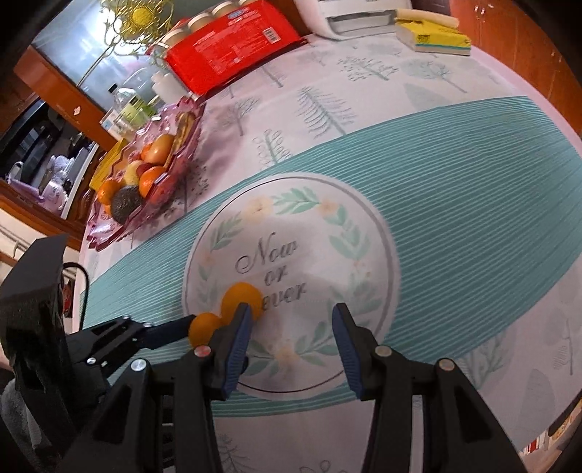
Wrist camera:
depth of the surface at (431, 122)
Roughly is fine.
18 centimeters
How far does the surface at (234, 68) lie from the point of view of this shot? Roughly is fine.
34 centimeters
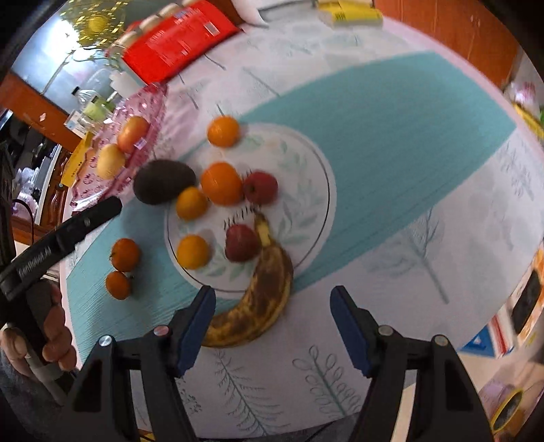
depth of the surface at (261, 317)
Roughly is fine.
15 centimeters
How far does the surface at (345, 306) lie from the point of view of this shot? Roughly is fine.
9 centimeters
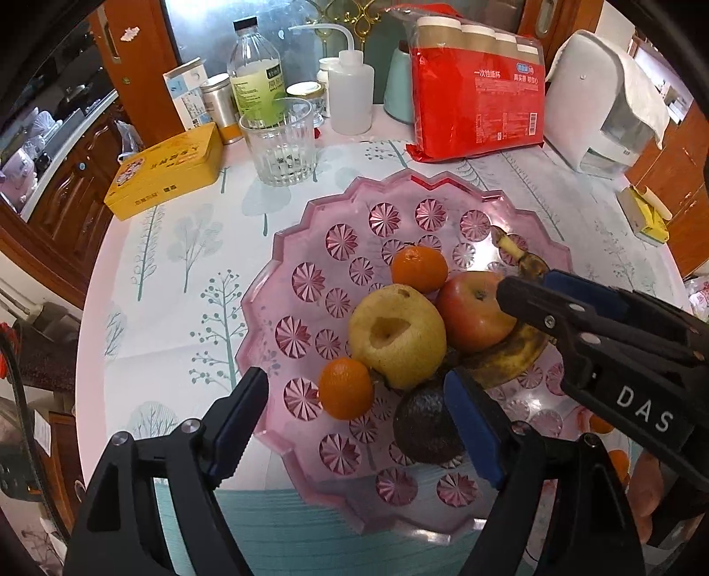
depth of the surface at (283, 393)
Roughly is fine.
16 centimeters
How far does the surface at (371, 383) lie from the point of view of this shot? Roughly is fine.
16 centimeters
